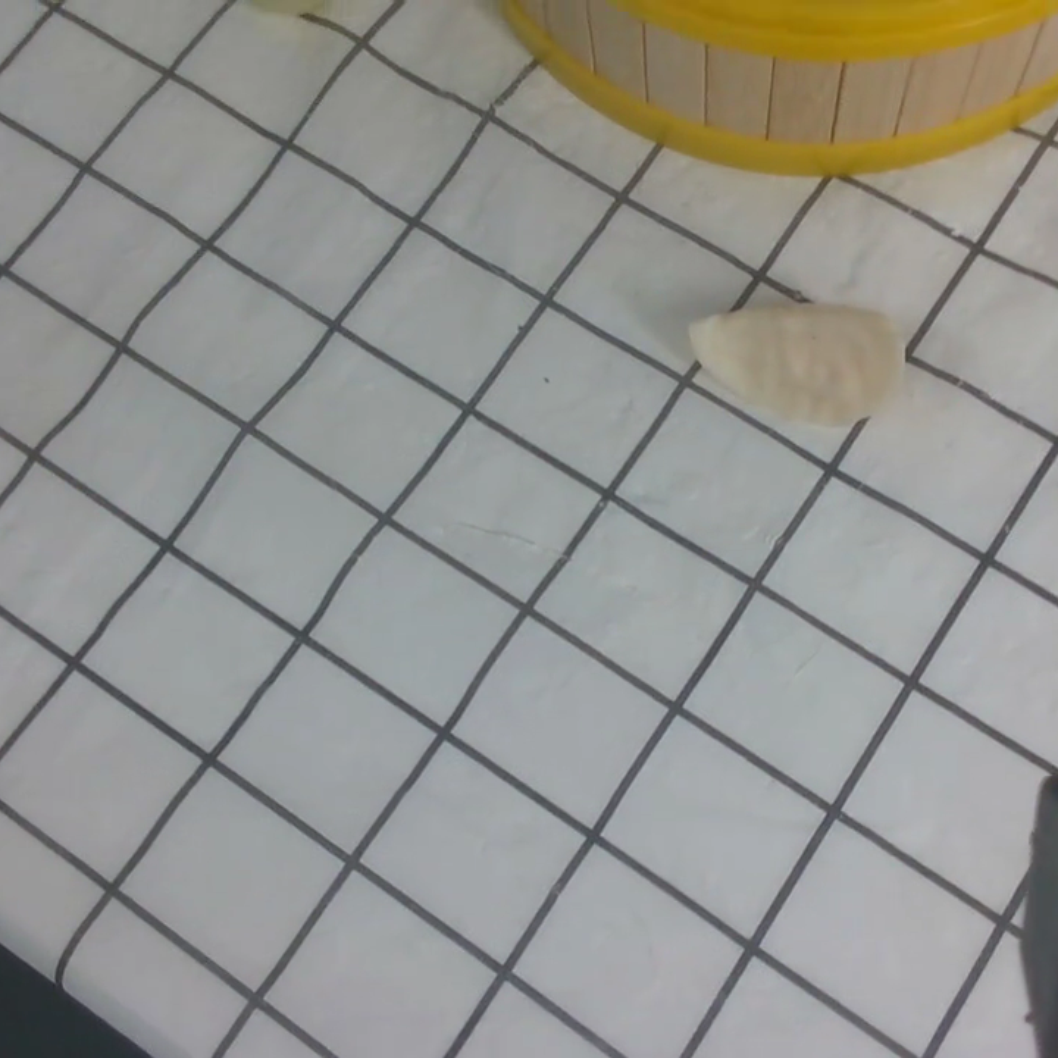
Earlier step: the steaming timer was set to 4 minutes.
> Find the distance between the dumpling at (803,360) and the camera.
The dumpling at (803,360) appears at a camera distance of 0.358 m.
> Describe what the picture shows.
A pale, pointed object resembling a dumpling lies on a white surface with a dark grid pattern, near a round wood-slatted container with yellow rims, with part of another yellowish object at the top edge and dark shapes at the lower left and right edges.
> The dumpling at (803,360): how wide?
The dumpling at (803,360) has a width of 0.032 m.
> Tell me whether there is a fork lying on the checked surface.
No, there isn't.
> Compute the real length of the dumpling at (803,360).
From one end to the other, the dumpling at (803,360) is roughly 0.057 m.
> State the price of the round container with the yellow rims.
I can't tell its price from the photo.
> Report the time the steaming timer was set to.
4 minutes
